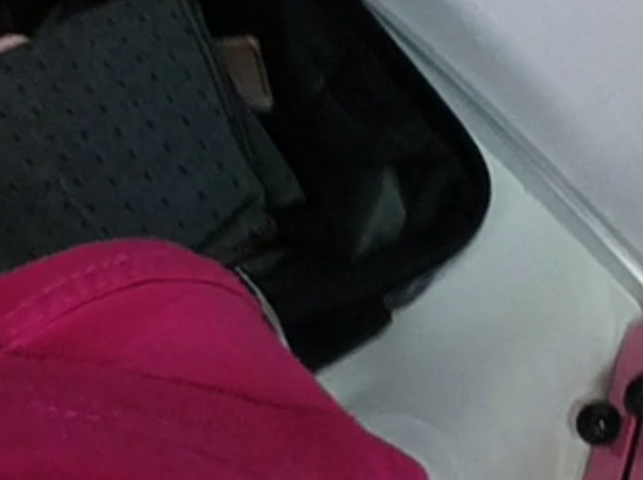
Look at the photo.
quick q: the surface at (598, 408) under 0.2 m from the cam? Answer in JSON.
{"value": false}
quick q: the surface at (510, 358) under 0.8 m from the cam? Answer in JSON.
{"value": true}
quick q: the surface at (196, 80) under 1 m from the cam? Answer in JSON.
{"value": true}
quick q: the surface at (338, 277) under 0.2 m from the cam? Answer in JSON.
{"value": false}
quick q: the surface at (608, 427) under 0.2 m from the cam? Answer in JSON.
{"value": false}
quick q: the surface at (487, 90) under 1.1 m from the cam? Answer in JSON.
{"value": true}
